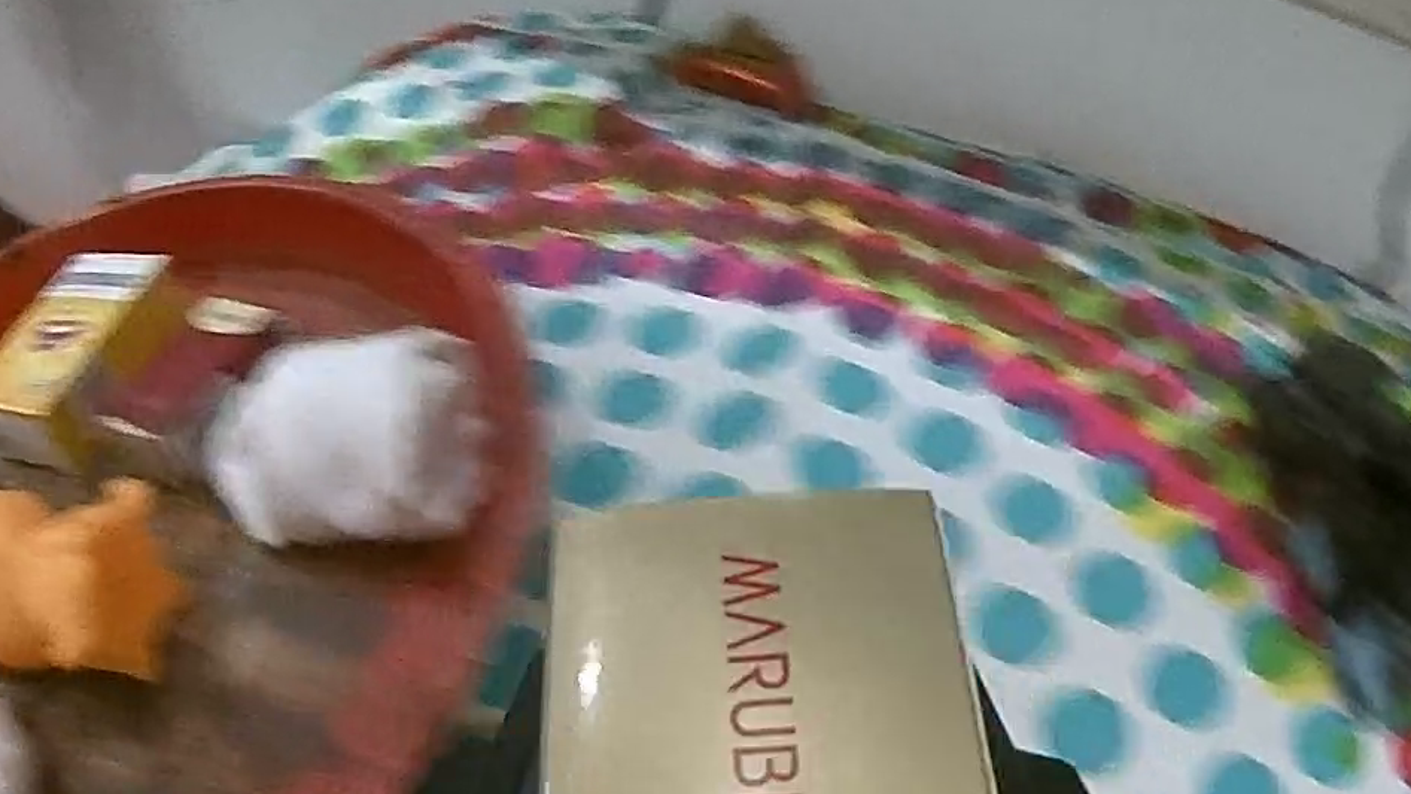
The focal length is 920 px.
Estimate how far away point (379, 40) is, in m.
0.57
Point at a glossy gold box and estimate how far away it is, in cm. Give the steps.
Position in the image: (762, 706)
Edge pixels: (544, 735), (979, 711)
Size in pixels = √((979 − 544)² + (735 − 711)²) = 436 px
Actual size ≈ 4.2 cm
Distance = focal length × actual size ÷ size in pixels = 920 × 4.2 ÷ 436 = 8.9 cm
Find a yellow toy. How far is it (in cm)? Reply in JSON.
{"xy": [33, 586], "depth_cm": 17.5}
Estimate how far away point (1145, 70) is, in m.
0.35
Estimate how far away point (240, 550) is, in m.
0.24
